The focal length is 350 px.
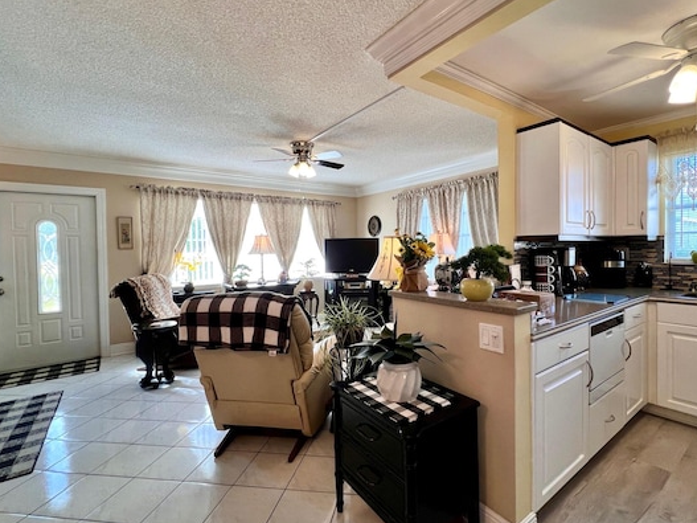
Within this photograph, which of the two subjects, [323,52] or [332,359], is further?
[332,359]

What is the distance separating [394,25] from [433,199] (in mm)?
3489

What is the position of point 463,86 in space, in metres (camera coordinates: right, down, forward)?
(0.76, -1.14, 2.16)

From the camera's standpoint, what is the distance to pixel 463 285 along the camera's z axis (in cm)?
162

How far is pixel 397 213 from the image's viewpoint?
5.71 meters

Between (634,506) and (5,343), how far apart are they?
584cm

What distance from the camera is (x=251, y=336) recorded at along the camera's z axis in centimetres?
207

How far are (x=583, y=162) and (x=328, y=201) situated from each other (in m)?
4.34

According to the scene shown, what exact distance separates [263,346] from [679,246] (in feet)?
11.5

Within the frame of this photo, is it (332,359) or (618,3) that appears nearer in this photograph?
(618,3)

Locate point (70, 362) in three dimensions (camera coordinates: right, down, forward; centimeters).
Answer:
(-332, 120, 450)

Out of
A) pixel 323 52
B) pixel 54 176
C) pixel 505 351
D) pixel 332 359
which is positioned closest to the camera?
pixel 505 351

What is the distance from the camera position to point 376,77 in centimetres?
230

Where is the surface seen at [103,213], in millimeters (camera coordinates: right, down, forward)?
(-3027, -610, 4565)

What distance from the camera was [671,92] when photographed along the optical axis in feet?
5.63

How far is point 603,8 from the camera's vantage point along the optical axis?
1.52 metres

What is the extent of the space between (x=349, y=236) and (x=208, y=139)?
3.36 meters

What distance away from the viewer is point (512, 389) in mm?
1421

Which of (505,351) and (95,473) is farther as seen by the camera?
(95,473)

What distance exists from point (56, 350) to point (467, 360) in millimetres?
4956

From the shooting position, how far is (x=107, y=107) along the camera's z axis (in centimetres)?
291

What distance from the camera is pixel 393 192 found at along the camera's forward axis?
5832 millimetres

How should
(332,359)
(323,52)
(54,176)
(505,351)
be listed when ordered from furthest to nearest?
(54,176)
(332,359)
(323,52)
(505,351)
